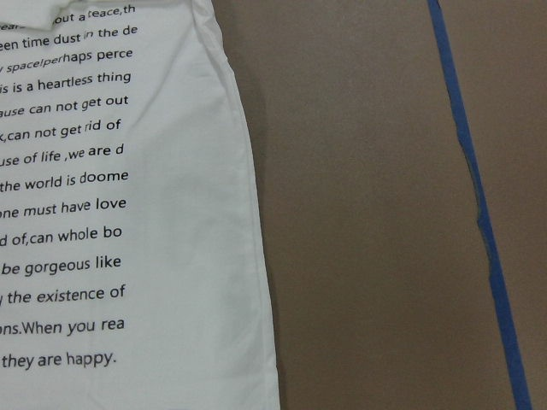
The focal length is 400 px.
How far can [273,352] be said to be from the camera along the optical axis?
26.7cm

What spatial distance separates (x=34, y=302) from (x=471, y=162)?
33.3cm

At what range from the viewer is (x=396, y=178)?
29.4cm

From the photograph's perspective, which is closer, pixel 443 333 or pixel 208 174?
pixel 443 333

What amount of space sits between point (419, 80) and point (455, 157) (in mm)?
69

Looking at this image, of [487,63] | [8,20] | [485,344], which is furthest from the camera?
[8,20]

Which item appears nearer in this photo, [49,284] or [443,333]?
[443,333]

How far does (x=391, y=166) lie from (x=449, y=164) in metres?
0.043

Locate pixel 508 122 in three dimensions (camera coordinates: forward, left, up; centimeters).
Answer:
(29.9, -17.7, 6.2)

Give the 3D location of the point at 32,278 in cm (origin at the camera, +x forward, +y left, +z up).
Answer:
(28.7, 17.6, -5.4)

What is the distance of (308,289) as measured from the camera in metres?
0.278

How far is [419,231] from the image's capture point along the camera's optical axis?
0.283m

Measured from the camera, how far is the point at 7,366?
0.890 ft

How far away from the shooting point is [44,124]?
323 millimetres

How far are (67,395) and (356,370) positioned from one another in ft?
0.640

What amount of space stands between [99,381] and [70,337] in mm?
37

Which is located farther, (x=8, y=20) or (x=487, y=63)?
(x=8, y=20)

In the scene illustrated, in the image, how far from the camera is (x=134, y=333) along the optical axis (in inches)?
10.72

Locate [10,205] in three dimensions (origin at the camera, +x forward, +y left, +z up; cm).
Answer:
(30.3, 20.3, -0.1)

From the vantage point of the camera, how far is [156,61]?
13.06 inches

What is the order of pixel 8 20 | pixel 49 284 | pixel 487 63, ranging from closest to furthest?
pixel 49 284, pixel 487 63, pixel 8 20

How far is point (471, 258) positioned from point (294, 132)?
0.517ft

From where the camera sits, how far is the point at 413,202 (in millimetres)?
288
